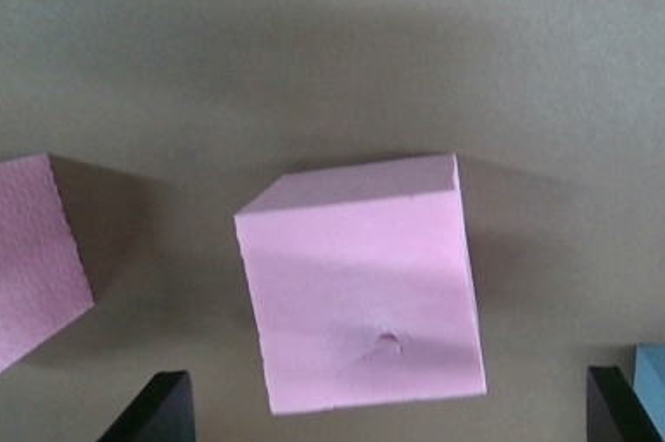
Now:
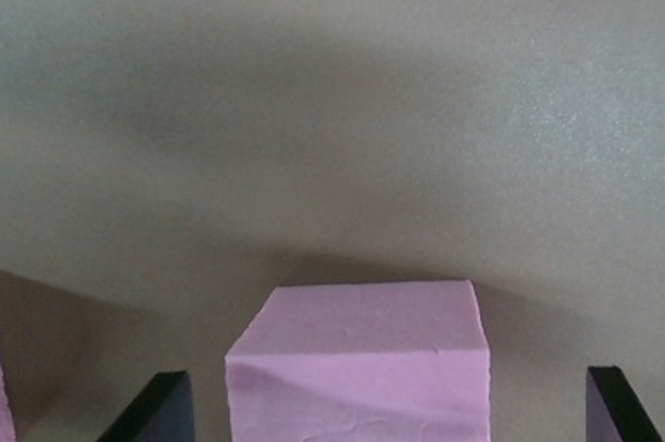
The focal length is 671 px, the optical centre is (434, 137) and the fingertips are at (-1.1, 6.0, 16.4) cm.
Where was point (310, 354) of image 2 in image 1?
[304, 208]
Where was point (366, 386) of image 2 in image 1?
[354, 230]
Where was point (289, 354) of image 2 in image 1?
[287, 209]
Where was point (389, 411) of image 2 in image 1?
[376, 248]
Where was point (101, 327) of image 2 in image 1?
[151, 202]
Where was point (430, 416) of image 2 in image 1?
[413, 251]
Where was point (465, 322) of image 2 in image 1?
[442, 176]
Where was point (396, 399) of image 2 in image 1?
[381, 239]
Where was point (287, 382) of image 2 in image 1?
[287, 230]
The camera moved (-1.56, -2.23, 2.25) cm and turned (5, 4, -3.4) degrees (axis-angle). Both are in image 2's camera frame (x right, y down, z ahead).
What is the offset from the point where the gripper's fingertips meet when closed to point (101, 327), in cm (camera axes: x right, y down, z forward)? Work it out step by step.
Match in image 1: (151, 202)
Lens distortion: small
With the camera's turn undone = (151, 202) rotated by (-5, -4, 3.4) degrees = (85, 246)
Disparity in y = 246 - 327 = -81 px
Pixels from centre = 246 - 137 = 109 px
Depth = (focal length · move down - pixels from centre · move ahead) / disparity = (671 · (-2.23) - 109 · 2.25) / (-81) = (-1496.33 - 245.25) / (-81) = -1741.58 / (-81) = 21.5 cm
Right of the camera = (x - centre x) · depth / focal length = (101 - 434) · 21.5 / 671 = -10.7 cm
Down from the camera = (y - centre y) · depth / focal length = (327 - 137) · 21.5 / 671 = 6.1 cm
Offset = (right, down, depth) - fingertips = (-10.7, 6.1, 21.5) - (-1.1, 6.0, 16.4) = (-9.6, 0.1, 5.1) cm
Between the fingers? no
